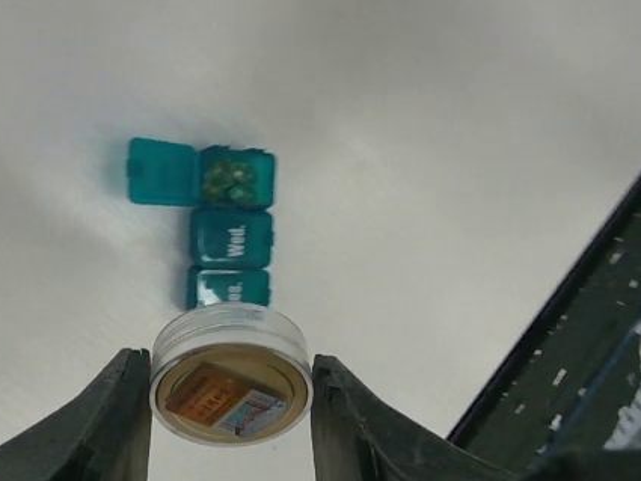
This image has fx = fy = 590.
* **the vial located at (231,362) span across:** 3.6 cm.
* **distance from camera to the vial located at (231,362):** 13.4 cm.
